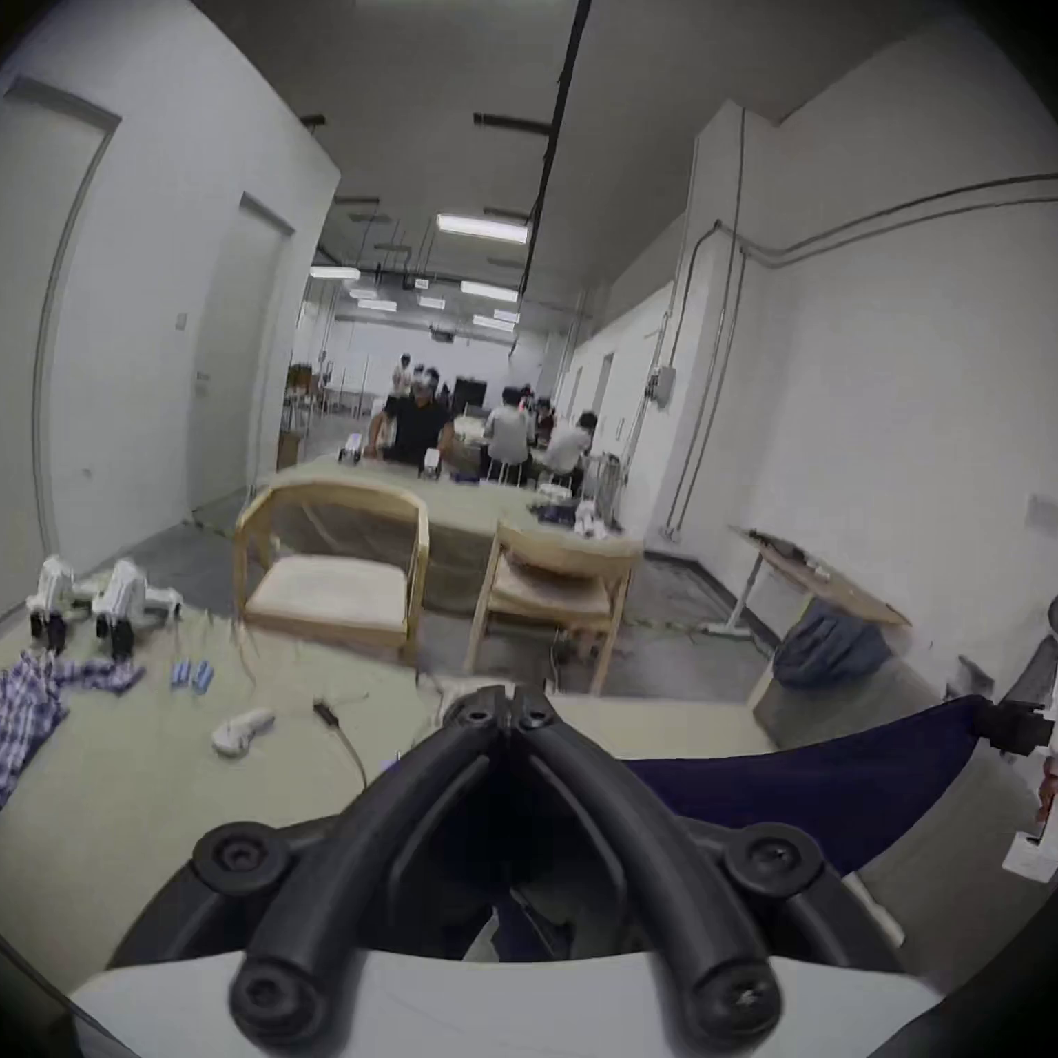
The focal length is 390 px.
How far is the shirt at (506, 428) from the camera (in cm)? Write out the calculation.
True size ≈ 66.8 cm
Opposite edges: (505, 462), (507, 406)
Apparent size = sqrt((507 - 505)^2 + (462 - 406)^2) = 56 px
Depth = focal length * true size / apparent size = 390 * 66.8 / 56 = 465.2 cm
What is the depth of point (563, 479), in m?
4.665
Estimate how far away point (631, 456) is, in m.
4.264
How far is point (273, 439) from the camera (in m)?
3.174
